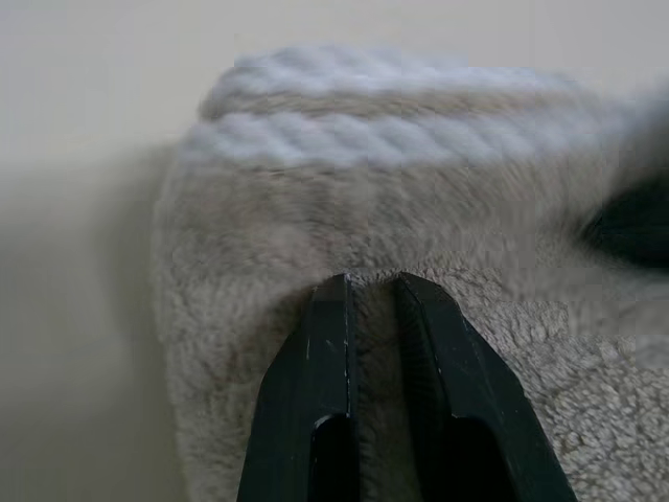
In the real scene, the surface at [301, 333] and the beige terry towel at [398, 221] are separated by 1.5 in, point to point.
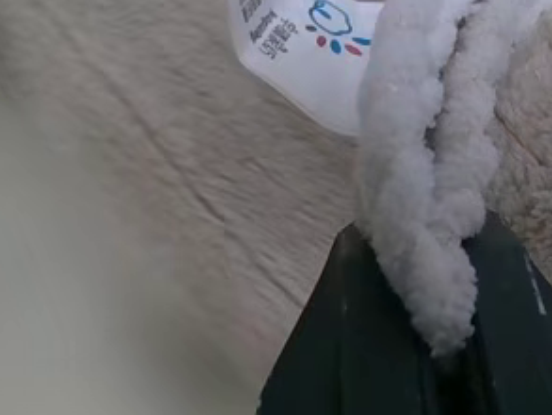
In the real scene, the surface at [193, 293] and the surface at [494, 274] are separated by 2.4 in, point to point.
